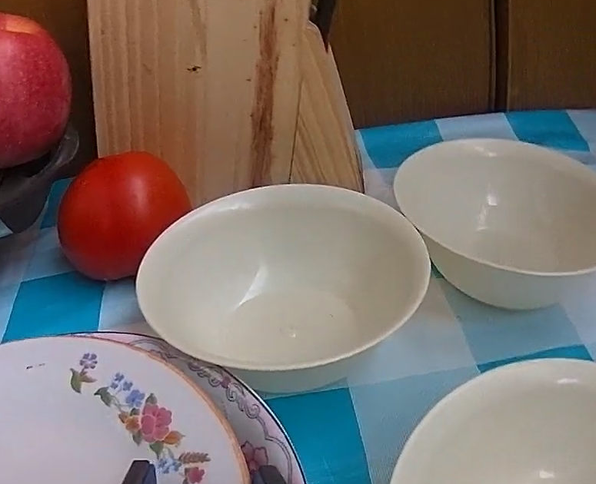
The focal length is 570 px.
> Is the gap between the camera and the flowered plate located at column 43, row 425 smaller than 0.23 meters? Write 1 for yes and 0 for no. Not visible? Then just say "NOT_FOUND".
1.
